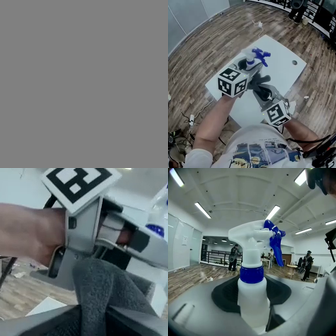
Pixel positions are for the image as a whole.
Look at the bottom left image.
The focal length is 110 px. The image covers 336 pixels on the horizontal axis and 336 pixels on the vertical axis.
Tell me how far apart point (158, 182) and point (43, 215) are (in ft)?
13.86

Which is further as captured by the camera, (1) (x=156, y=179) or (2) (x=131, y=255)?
(1) (x=156, y=179)

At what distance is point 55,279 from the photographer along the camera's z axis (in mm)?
137

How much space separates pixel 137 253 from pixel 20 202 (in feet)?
10.81

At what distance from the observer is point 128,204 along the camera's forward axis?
3.14m

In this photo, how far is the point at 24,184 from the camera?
8.235 feet

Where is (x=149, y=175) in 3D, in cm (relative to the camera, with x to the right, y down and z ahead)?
(201.4, -241.8, 283.7)

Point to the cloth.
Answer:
(97, 307)

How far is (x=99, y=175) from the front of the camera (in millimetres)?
99

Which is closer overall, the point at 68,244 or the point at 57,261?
the point at 68,244

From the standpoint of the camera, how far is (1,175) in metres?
1.86

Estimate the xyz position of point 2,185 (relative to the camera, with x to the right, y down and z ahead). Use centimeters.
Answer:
(-177.1, -138.8, 199.9)

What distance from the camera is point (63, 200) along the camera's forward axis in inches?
4.15

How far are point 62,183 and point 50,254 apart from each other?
0.266 ft

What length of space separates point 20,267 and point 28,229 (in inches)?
109.69

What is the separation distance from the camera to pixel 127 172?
3.01 m

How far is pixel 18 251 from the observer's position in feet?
0.45

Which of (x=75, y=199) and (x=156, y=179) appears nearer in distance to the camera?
(x=75, y=199)
